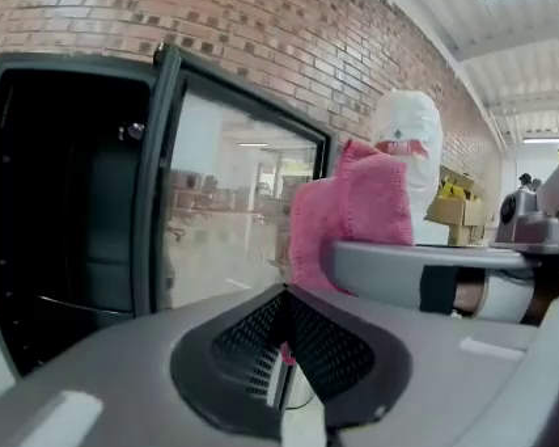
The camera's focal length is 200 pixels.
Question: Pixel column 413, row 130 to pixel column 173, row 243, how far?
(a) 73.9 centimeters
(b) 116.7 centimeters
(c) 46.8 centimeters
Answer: a

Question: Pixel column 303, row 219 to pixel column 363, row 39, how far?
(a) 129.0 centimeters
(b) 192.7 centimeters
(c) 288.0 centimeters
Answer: a

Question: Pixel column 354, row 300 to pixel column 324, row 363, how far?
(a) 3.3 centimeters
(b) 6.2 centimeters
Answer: a

